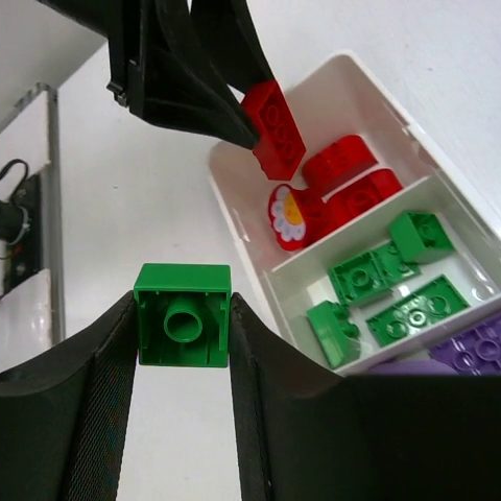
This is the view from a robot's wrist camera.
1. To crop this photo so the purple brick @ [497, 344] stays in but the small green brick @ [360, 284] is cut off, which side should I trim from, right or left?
left
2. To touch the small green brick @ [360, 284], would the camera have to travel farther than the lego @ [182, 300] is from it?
yes
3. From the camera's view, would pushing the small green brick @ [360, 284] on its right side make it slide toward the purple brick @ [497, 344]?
no
